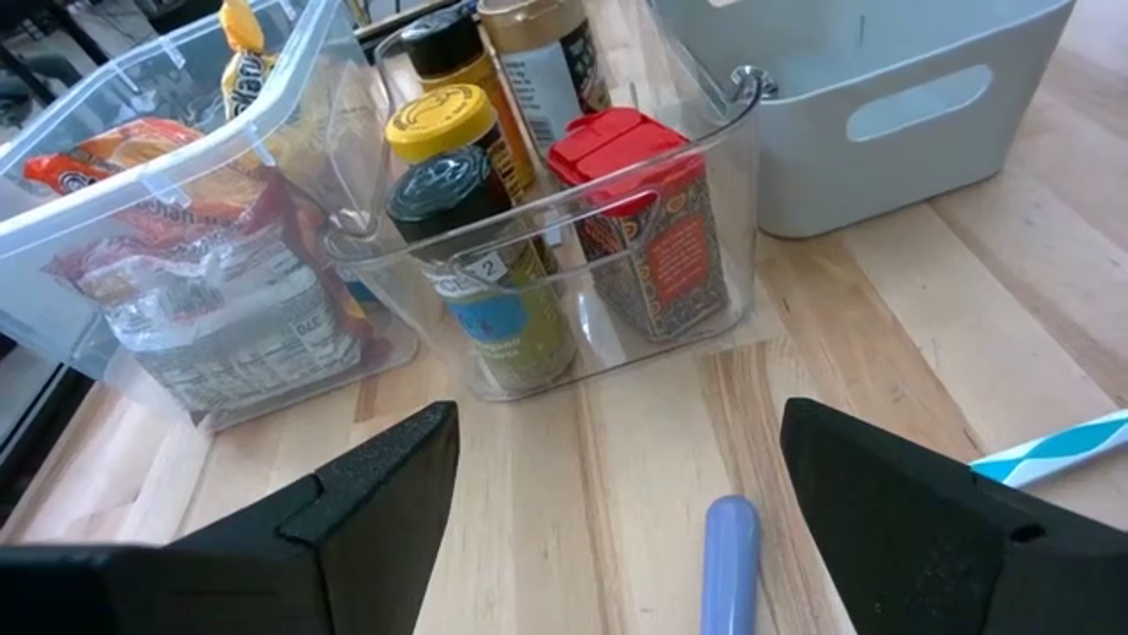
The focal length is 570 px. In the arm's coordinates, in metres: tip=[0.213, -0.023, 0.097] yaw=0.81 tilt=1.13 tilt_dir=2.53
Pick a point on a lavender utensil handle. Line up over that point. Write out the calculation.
Lavender utensil handle: pixel (732, 547)
Going straight down, the gripper lands at: (701, 601)
Gap right in the image ≈ 0.013 m
Gap up in the image ≈ 0.014 m
Image right, in the arm's axes = (cos(yaw), sin(yaw)) = (cos(0.81), sin(0.81)) = (0.689, 0.724)
Image up, in the arm's axes = (-sin(yaw), cos(yaw)) = (-0.724, 0.689)
Move = gap right * image right + gap up * image up = 0.013 * (0.689, 0.724) + 0.014 * (-0.724, 0.689) = (-0.001, 0.019) m
Goal = tip + move = (0.213, -0.023) + (-0.001, 0.019) = (0.212, -0.004) m
Length of the move = sqrt((-0.001)^2 + 0.019^2) = 0.019 m
Lined up already (within 0.02 m)? 0.019 < 0.02, so yes
